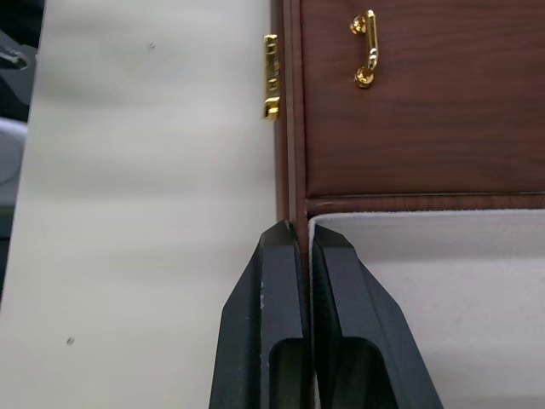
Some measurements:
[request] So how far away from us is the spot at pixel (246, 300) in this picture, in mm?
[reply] 67 mm
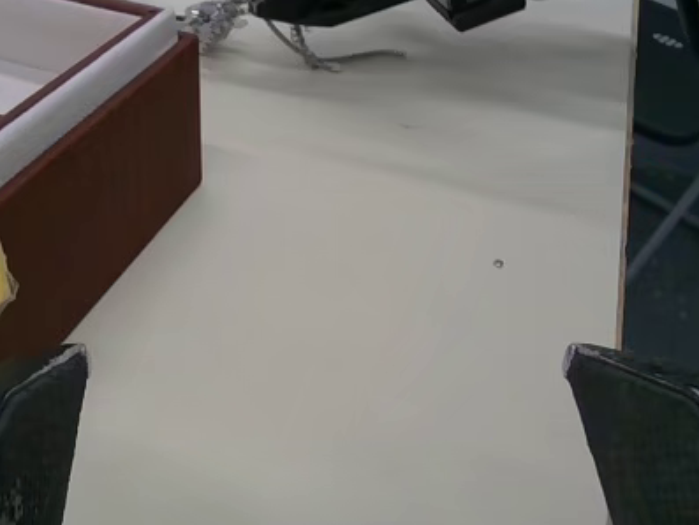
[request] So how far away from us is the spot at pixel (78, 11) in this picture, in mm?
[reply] 185 mm
